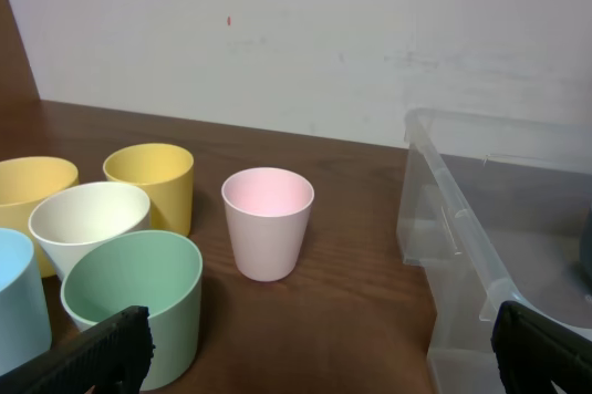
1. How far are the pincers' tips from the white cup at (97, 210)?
26.5 cm
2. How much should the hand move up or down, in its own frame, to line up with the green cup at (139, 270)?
Down by 8.7 cm
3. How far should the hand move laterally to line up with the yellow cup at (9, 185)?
Left by 26.3 cm
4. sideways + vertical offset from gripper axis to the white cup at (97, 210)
Left by 17.8 cm, down by 6.7 cm
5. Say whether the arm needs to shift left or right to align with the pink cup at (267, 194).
Left
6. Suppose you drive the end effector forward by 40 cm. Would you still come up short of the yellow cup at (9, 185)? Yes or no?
No
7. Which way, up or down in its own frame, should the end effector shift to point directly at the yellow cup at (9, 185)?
Down
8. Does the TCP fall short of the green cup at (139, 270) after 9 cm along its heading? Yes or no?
Yes
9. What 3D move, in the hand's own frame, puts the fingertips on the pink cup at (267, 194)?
Left by 4.6 cm, down by 7.7 cm, forward by 23.7 cm
